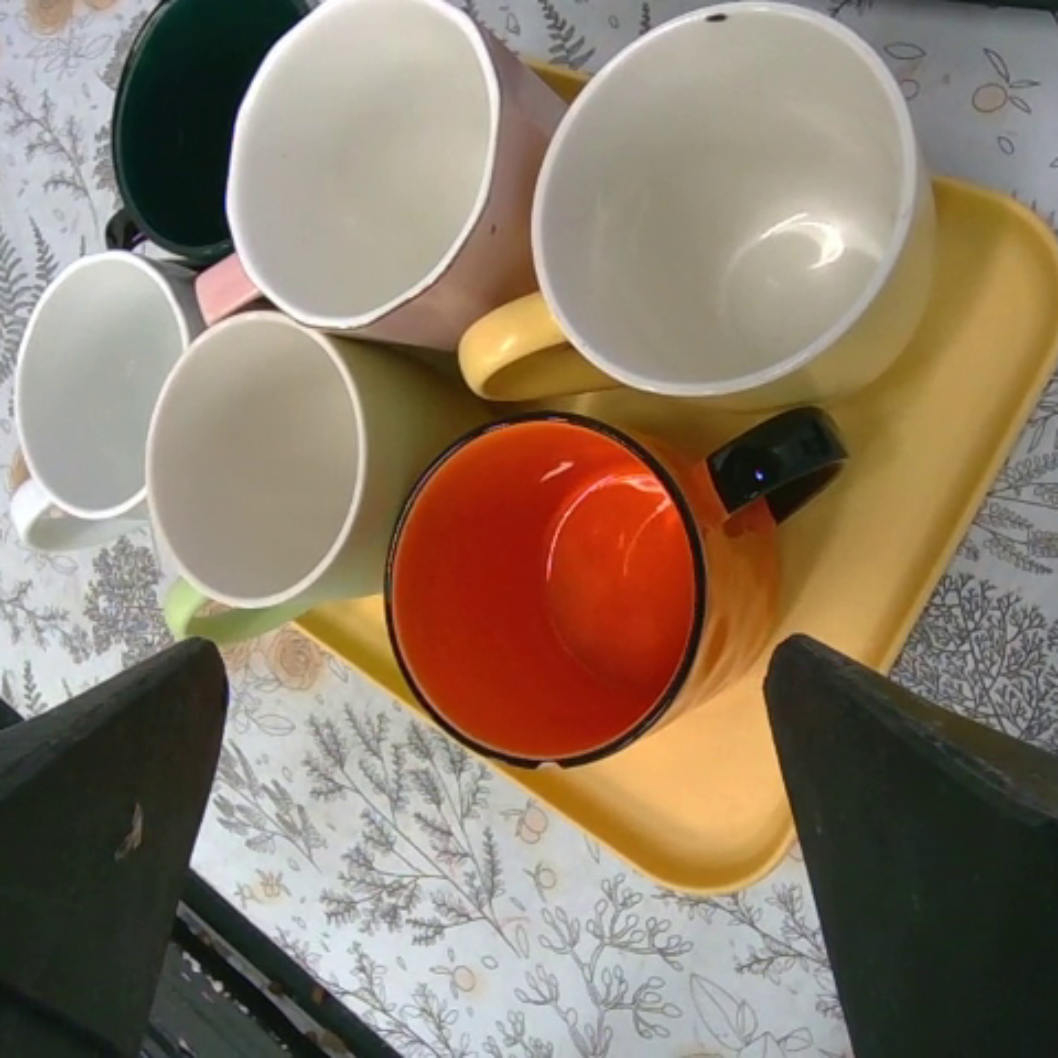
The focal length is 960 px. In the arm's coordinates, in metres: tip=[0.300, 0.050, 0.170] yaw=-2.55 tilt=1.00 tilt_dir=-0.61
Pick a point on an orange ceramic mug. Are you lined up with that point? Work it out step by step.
Orange ceramic mug: pixel (585, 541)
Going straight down, the gripper lands at: (769, 609)
Error right in the image ≈ -0.056 m
Error up in the image ≈ 0.022 m
Image right, in the arm's axes = (cos(yaw), sin(yaw)) = (cos(-2.55), sin(-2.55)) = (-0.830, -0.558)
Image up, in the arm's axes = (-sin(yaw), cos(yaw)) = (0.558, -0.830)
Move = error right × image right + error up × image up = -0.056 × (-0.830, -0.558) + 0.022 × (0.558, -0.830) = (0.059, 0.013) m
Goal = tip + move = (0.300, 0.050) + (0.059, 0.013) = (0.359, 0.063) m
Distance to move = √(0.059² + 0.013²) = 0.060 m
Lined up (within 0.02 m)? 0.060 ≥ 0.02, so no
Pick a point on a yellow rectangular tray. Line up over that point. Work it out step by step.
Yellow rectangular tray: pixel (682, 803)
Going straight down, the gripper lands at: (769, 609)
Error right in the image ≈ -0.027 m
Error up in the image ≈ -0.062 m
Image right, in the arm's axes = (cos(yaw), sin(yaw)) = (cos(-2.55), sin(-2.55)) = (-0.830, -0.558)
Image up, in the arm's axes = (-sin(yaw), cos(yaw)) = (0.558, -0.830)
Move = error right × image right + error up × image up = -0.027 × (-0.830, -0.558) + (-0.062) × (0.558, -0.830) = (-0.012, 0.067) m
Goal = tip + move = (0.300, 0.050) + (-0.012, 0.067) = (0.288, 0.117) m
Distance to move = √((-0.012)² + 0.067²) = 0.068 m
Already lined up (within 0.02 m)? 0.068 ≥ 0.02, so no
